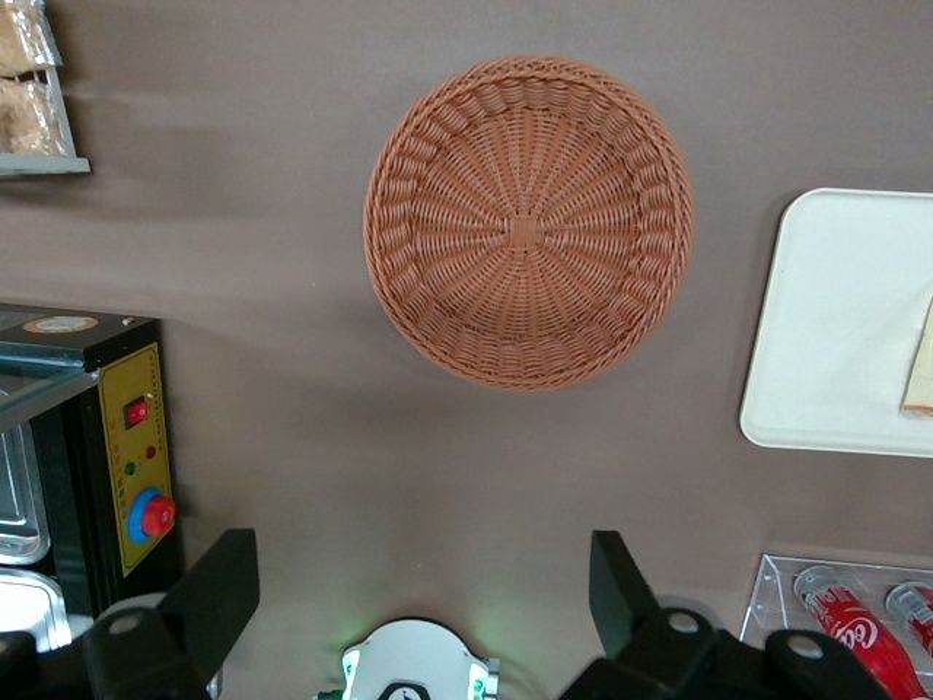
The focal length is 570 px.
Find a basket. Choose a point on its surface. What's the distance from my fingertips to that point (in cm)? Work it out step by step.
Where the fingertips would meet: at (428, 538), depth: about 16.3 cm
Basket: at (529, 203), depth: about 53.9 cm
Forward = object depth - fingertip depth = 53.9 - 16.3 = 37.6 cm
Right of the fingertips: about 6.9 cm
Down from the fingertips: about -19.9 cm
Distance = sqrt(forward^2 + right^2 + down^2) = sqrt(37.6^2 + 6.9^2 + (-19.9)^2) = 43.1 cm
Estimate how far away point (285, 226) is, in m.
0.573
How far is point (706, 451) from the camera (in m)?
0.618
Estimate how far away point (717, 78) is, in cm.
50.8
